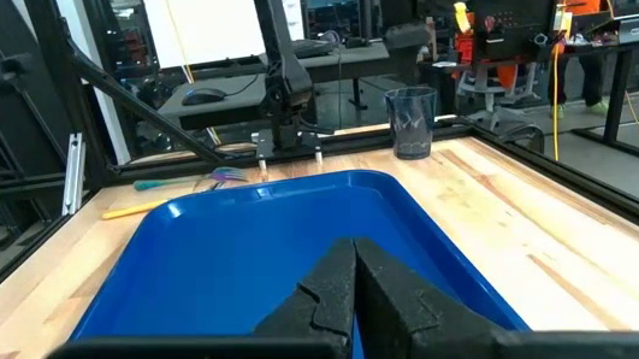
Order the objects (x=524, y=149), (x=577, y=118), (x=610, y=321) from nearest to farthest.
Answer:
(x=610, y=321)
(x=524, y=149)
(x=577, y=118)

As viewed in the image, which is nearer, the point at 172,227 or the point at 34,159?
the point at 172,227

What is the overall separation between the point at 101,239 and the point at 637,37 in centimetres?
302.8

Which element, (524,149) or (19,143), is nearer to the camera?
(524,149)

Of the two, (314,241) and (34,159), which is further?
(34,159)

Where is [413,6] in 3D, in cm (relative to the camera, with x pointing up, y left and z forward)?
(23.8, -13.0, 53.7)

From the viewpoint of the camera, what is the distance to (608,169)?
2572 millimetres

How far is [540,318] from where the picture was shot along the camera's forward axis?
317 mm

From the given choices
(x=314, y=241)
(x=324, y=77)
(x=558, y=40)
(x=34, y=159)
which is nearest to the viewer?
(x=314, y=241)

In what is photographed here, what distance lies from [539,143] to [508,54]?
1.845m

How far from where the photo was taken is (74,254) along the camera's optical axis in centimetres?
50.0

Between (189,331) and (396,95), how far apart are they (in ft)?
1.563

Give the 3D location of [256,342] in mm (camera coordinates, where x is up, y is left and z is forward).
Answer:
(-14, 6, 34)

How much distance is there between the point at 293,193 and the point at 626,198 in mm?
424

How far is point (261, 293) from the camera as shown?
0.386 meters

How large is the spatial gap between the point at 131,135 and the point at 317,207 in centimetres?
336.0

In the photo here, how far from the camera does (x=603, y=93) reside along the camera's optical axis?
11.542 feet

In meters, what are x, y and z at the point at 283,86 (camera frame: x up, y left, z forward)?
(0.165, 0.064, 0.689)

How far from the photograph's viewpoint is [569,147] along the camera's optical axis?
3.010m

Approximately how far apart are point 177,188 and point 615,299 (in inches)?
24.76

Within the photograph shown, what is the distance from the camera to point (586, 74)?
3398 mm

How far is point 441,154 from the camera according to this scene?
704mm

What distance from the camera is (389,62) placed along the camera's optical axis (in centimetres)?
112.0
